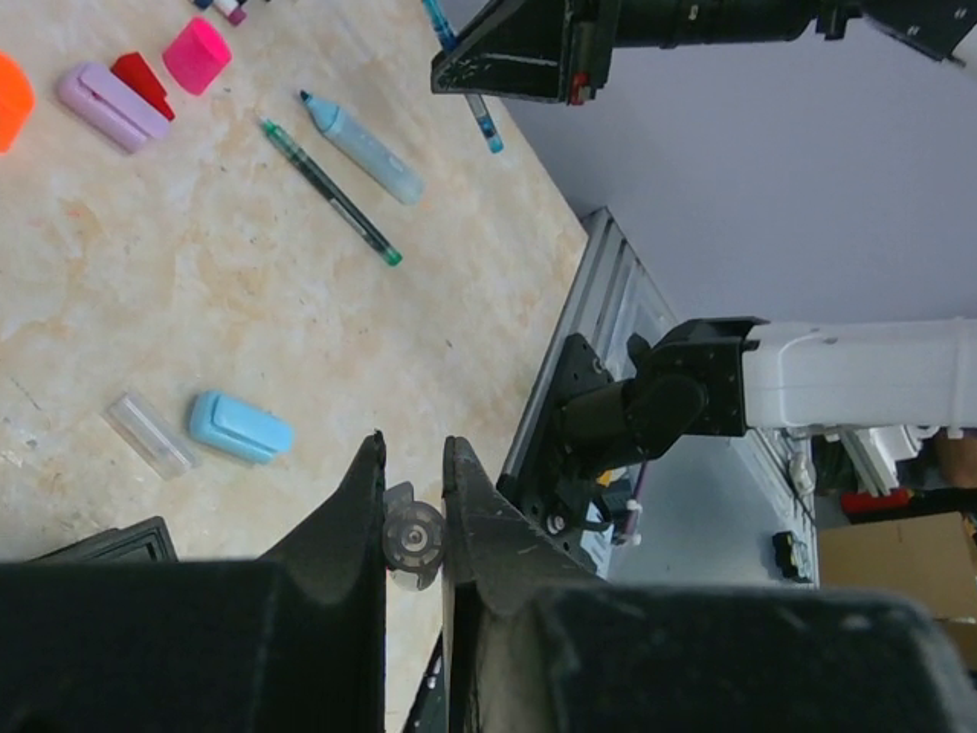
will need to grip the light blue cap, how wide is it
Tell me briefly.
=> 0.9 inches or so.
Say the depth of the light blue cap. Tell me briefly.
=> That's 11.5 inches.
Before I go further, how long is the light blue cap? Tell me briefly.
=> 1.9 inches.
